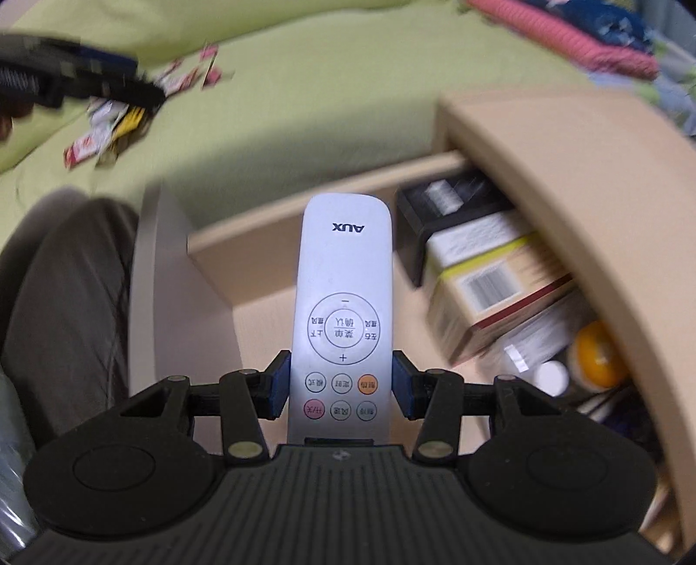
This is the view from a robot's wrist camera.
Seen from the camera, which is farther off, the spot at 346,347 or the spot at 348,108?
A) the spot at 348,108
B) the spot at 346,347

A

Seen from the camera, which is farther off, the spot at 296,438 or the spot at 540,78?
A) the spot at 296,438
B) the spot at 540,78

B

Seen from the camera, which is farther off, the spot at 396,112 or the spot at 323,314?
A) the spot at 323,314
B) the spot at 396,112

B

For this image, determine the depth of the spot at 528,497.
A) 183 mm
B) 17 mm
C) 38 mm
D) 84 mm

C

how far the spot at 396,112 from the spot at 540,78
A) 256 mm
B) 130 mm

A

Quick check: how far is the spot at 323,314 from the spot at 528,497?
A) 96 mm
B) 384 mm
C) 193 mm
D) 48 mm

A

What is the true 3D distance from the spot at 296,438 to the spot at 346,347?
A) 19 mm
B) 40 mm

B

